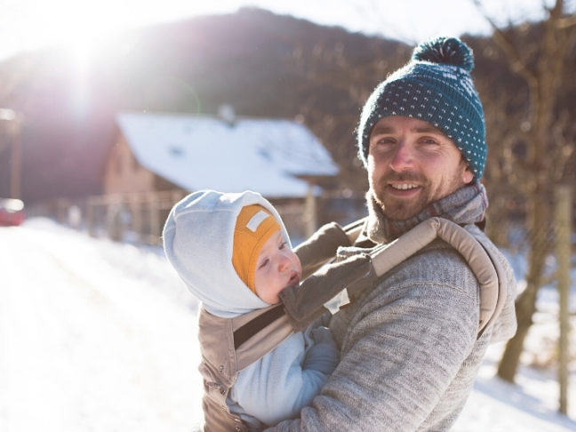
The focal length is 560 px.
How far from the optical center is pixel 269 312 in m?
1.68

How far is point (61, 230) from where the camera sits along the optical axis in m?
29.2

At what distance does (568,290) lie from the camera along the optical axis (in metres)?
5.94

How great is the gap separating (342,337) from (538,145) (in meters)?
6.10

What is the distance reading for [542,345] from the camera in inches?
375

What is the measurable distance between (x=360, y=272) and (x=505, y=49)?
6.20 metres

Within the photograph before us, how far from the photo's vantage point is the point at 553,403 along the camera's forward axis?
646 centimetres

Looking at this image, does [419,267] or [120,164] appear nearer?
[419,267]

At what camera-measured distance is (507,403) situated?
19.1 ft

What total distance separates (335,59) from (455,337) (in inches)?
318

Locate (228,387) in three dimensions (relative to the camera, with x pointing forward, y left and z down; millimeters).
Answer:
(1639, 175, 499)

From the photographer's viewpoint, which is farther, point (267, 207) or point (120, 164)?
point (120, 164)

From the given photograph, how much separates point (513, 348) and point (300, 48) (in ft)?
17.5

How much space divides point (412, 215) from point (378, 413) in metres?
0.70

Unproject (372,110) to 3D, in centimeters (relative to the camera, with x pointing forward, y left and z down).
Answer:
(201, -30, -38)

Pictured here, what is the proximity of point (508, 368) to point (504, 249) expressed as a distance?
5.08ft

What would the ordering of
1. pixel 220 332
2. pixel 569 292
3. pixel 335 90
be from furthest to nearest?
pixel 335 90 > pixel 569 292 > pixel 220 332

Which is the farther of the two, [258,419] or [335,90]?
[335,90]

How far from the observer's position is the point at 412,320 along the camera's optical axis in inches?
58.8

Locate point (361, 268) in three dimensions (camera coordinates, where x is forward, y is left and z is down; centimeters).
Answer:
(162, -21, 15)

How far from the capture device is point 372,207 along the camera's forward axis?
199cm

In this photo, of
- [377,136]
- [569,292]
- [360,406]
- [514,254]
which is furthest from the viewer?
[514,254]

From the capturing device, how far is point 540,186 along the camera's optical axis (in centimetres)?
678
